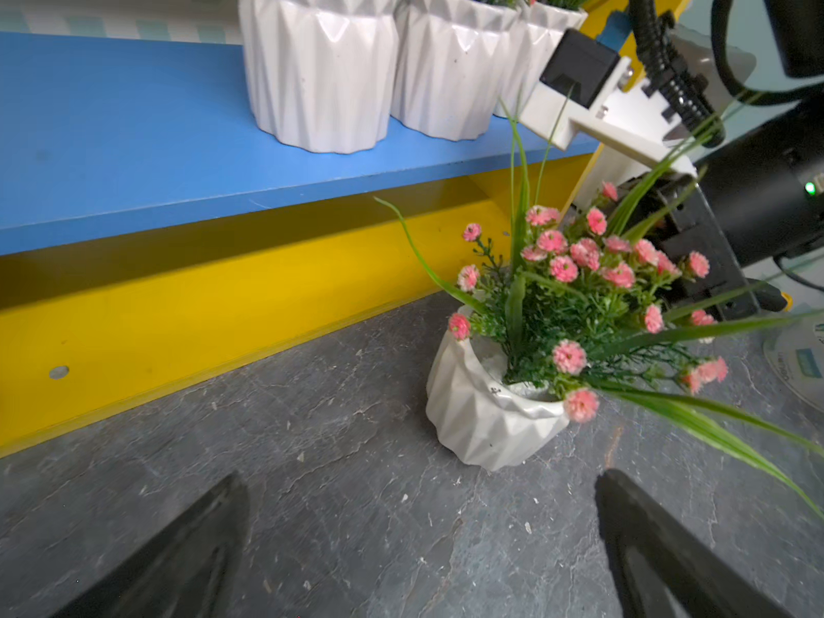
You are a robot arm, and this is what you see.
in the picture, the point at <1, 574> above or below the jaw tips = Below.
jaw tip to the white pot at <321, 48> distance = 196 mm.
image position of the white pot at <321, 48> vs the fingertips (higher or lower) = Higher.
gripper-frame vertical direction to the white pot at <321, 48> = Up.
